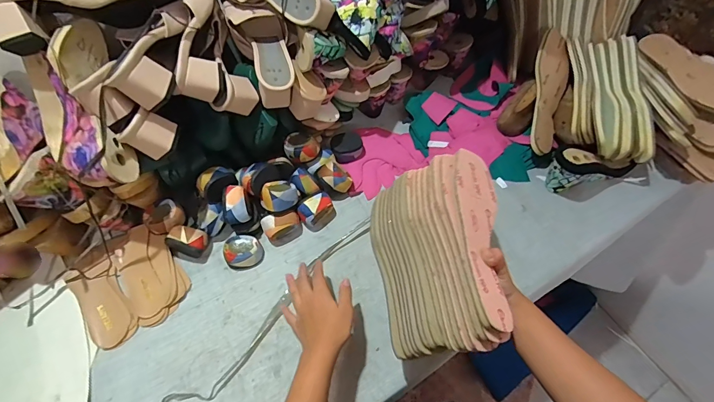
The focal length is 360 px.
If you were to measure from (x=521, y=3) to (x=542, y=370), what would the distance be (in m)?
0.623

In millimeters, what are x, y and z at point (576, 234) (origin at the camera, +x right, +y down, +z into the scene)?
(381, 59, 632)

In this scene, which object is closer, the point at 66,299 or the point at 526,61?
the point at 66,299

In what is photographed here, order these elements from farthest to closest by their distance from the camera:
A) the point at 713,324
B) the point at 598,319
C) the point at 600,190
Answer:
the point at 598,319
the point at 713,324
the point at 600,190

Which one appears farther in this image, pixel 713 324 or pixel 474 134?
pixel 713 324

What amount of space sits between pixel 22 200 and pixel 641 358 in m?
1.653

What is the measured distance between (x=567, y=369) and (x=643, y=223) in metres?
0.779

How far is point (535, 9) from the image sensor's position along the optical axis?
71.6 cm

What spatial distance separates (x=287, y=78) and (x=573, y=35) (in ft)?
1.867

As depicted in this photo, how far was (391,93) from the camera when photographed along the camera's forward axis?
75.8 centimetres

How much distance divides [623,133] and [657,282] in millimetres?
652

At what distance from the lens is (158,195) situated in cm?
60.6

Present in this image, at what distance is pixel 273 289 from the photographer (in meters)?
0.598

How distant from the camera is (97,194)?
1.829ft

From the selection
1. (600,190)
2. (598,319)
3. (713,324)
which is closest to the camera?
(600,190)

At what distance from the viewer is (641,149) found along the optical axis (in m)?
0.629

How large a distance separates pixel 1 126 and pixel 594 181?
0.959 meters

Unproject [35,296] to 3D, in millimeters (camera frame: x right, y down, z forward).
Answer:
(-509, 152, 578)

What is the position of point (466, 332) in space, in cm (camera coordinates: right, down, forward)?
(11.6, 13.9, 38.6)

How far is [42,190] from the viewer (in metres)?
0.484

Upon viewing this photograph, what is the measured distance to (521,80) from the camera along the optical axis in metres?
0.790

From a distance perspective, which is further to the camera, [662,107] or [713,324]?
[713,324]

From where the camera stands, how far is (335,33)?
1.929ft
